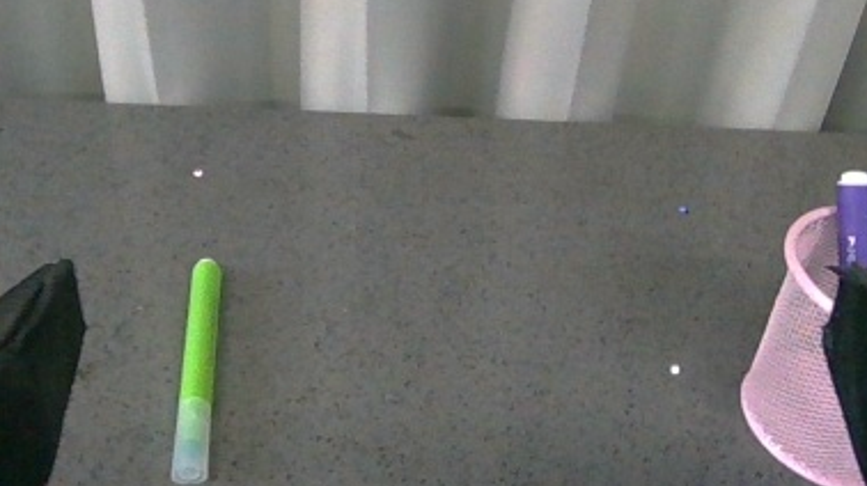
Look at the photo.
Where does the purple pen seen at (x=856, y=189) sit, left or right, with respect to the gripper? right
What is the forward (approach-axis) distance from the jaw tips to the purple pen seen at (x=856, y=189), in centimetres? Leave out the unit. 25.5
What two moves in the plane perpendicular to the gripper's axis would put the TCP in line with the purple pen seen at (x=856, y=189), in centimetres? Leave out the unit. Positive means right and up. (21.0, -16.3)
